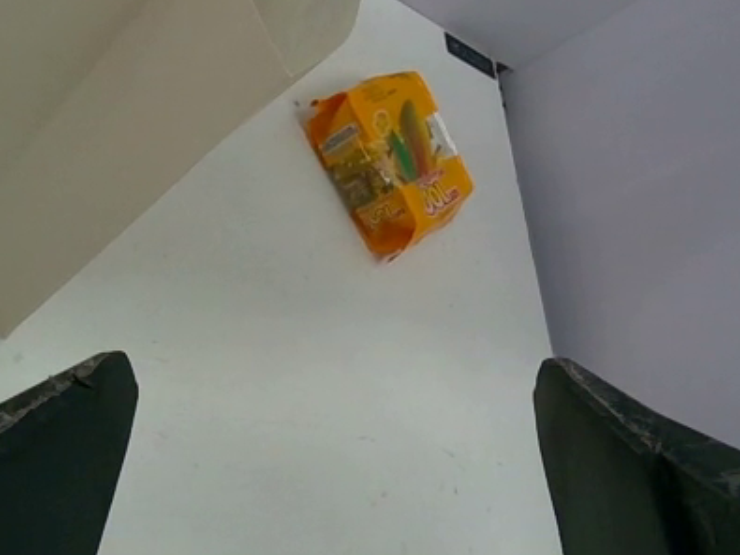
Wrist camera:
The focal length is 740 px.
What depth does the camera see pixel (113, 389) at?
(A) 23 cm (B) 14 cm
B

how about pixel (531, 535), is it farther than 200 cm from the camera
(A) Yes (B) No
B

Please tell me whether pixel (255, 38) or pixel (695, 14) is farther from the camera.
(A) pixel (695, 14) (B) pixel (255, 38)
A

